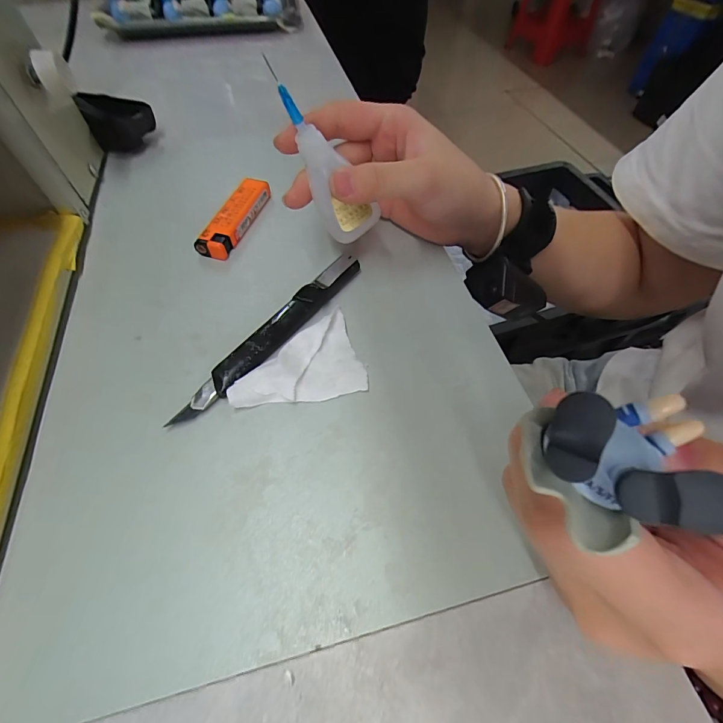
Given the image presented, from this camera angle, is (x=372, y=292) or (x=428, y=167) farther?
(x=372, y=292)

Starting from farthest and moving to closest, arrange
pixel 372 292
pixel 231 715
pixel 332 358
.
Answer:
pixel 372 292, pixel 332 358, pixel 231 715

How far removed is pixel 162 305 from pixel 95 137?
0.20 metres

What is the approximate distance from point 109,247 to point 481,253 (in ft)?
0.91

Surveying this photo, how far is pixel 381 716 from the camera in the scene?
13.1 cm

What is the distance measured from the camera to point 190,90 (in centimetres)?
53.3

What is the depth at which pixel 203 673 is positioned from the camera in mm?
138

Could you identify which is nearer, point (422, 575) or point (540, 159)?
point (422, 575)

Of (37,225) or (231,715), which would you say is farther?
(37,225)

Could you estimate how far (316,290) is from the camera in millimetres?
231

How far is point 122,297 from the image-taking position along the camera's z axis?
0.788 ft

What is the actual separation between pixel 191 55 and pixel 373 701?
2.228 ft

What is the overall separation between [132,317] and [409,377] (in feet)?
0.58

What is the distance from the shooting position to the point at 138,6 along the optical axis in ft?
1.47

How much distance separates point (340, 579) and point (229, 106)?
2.200 feet

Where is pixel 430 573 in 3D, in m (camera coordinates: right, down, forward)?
(0.029, 0.090, 0.156)

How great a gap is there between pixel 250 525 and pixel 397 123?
22.7 centimetres

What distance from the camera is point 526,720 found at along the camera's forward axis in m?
0.13

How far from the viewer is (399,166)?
0.20 meters

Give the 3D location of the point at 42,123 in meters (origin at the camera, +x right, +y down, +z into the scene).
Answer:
(-0.216, -0.161, 0.248)

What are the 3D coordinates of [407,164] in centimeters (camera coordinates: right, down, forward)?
(2.6, -11.0, 20.5)

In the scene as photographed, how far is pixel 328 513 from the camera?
170 mm

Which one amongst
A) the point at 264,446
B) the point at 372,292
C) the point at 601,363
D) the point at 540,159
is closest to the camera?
the point at 264,446
